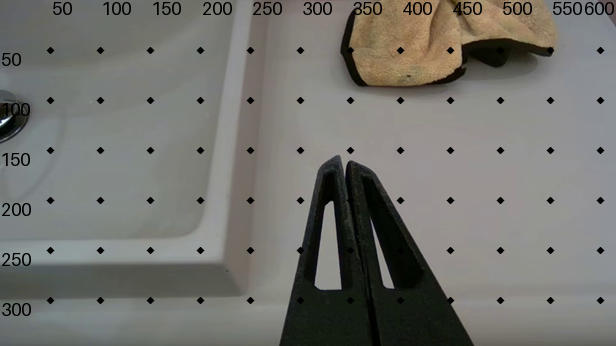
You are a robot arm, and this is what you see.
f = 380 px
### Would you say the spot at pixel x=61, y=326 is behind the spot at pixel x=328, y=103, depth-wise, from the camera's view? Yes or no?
No

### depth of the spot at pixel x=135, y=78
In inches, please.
16.5

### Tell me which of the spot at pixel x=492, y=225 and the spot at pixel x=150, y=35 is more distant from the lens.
spot at pixel x=150, y=35

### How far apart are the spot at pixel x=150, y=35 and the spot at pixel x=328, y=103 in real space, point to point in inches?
9.0

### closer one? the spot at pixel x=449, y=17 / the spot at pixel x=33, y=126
spot at pixel x=449, y=17

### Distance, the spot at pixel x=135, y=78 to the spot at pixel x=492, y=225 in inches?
14.9

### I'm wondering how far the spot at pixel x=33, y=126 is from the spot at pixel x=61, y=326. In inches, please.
10.5

